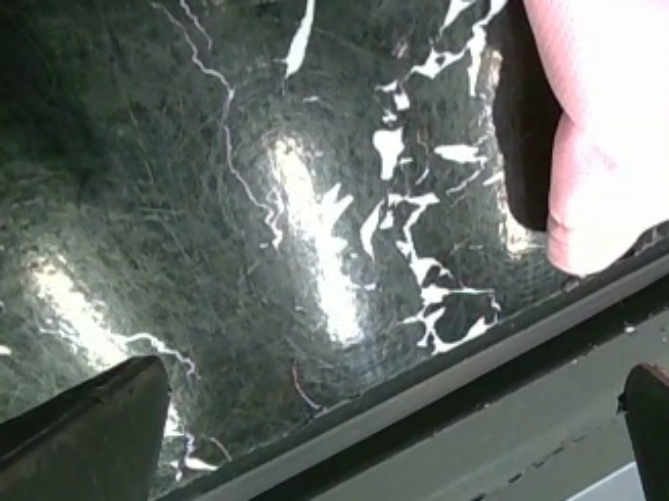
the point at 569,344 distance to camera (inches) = 11.0
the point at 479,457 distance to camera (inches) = 11.8
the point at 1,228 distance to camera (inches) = 6.1
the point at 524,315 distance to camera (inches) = 10.0
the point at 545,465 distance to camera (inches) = 13.0
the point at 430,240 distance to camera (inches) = 8.2
